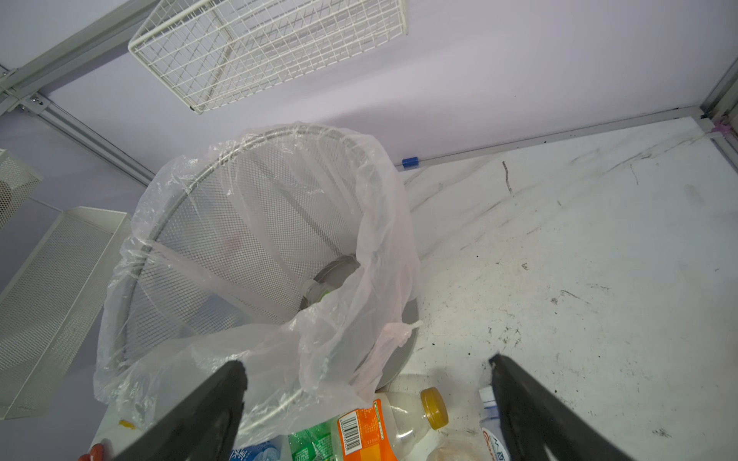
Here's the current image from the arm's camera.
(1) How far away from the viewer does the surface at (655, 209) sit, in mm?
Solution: Its depth is about 371 millimetres.
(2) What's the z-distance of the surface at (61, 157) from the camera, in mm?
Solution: It's roughly 559 millimetres from the lens.
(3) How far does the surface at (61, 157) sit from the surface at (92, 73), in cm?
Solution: Roughly 21.7 centimetres in a straight line.
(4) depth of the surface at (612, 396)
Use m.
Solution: I'd estimate 0.298 metres.
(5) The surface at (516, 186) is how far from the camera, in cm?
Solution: Roughly 46.1 centimetres from the viewpoint.
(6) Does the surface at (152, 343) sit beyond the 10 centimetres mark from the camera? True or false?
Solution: True.
